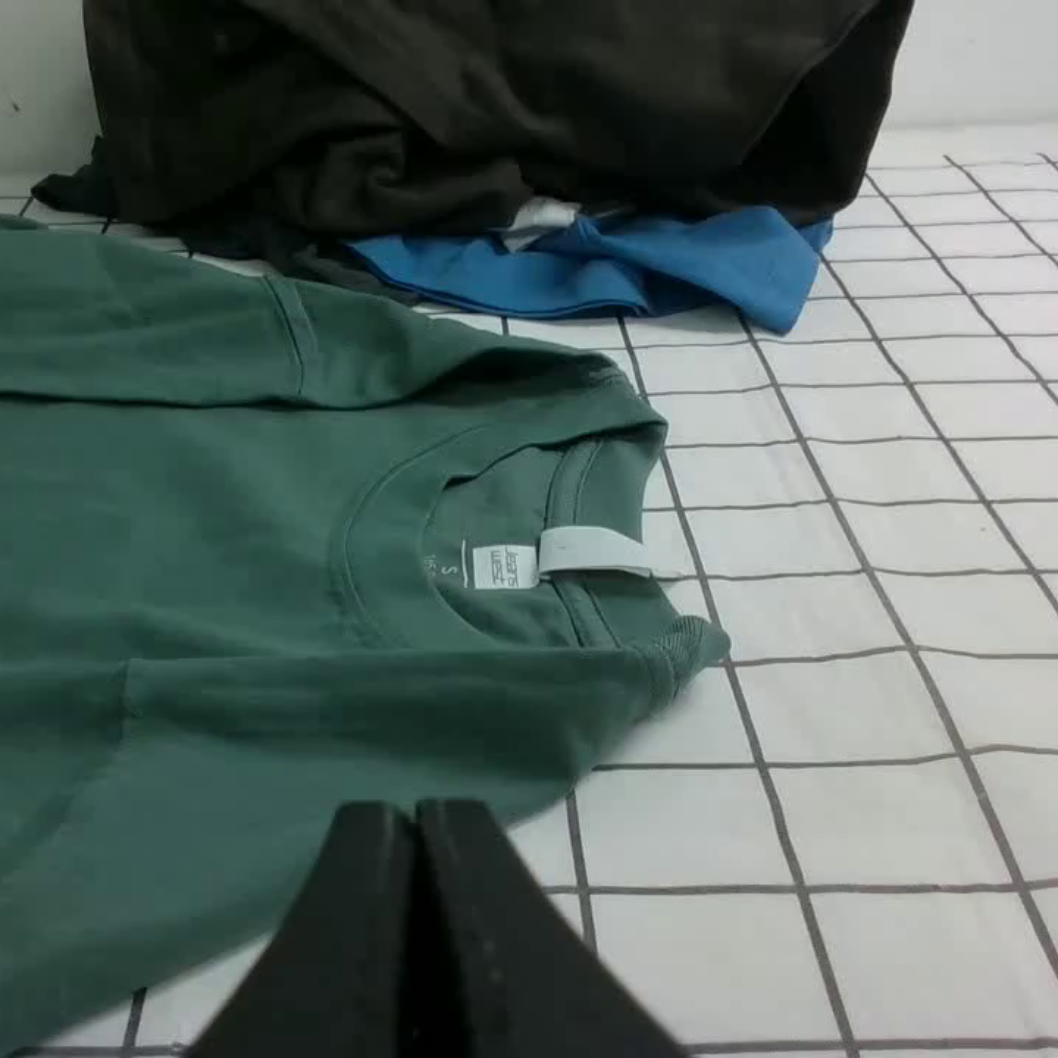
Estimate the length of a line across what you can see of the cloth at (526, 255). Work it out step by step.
Actual size ≈ 19.4 cm
Opposite edges: (351, 245), (816, 272)
Size in pixels = √((816 − 351)² + (272 − 245)²) = 466 px
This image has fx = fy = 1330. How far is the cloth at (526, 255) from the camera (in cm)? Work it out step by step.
Depth = focal length × actual size ÷ size in pixels = 1330 × 19.4 ÷ 466 = 55.4 cm
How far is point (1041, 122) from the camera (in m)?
0.714
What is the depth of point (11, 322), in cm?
53.6
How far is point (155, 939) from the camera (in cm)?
29.2
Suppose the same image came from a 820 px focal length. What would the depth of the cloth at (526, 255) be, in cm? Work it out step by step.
Depth = focal length × actual size ÷ size in pixels = 820 × 19.4 ÷ 466 = 34.1 cm
